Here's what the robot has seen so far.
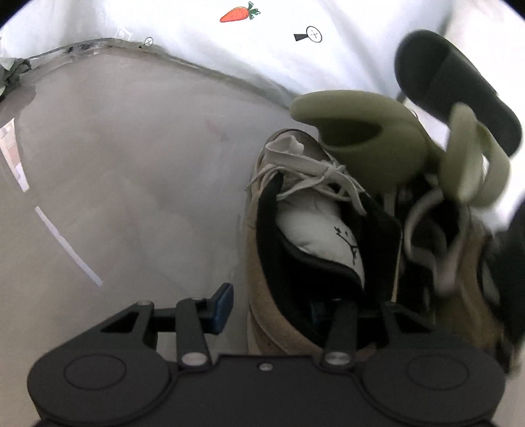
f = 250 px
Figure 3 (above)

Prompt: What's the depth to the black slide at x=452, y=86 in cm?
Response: 18.9 centimetres.

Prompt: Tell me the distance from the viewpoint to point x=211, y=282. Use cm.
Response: 19.5 centimetres.

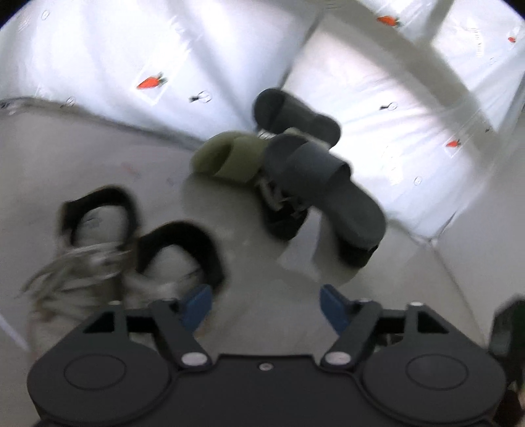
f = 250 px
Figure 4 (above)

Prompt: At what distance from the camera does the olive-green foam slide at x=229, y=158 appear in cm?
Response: 44.8 centimetres.

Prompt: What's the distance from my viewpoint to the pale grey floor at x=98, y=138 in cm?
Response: 42.5 centimetres.

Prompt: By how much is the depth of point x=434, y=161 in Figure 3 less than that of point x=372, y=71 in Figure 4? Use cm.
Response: 29.8 centimetres.

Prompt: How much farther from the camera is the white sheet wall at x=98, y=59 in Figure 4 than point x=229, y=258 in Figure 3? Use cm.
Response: 16.2 centimetres.

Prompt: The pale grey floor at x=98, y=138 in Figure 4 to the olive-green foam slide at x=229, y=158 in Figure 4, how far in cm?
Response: 30.9 centimetres.

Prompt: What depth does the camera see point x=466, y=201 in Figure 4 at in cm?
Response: 76.5 centimetres.

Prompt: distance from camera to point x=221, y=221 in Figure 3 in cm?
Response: 22.9 centimetres.

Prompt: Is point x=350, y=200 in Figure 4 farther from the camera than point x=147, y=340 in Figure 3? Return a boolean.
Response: True

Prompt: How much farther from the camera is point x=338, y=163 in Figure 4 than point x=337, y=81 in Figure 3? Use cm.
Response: 6.2 centimetres.

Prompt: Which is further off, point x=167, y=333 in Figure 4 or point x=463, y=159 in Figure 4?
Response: Point x=463, y=159 in Figure 4.

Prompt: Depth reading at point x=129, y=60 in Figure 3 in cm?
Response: 40.3 centimetres.

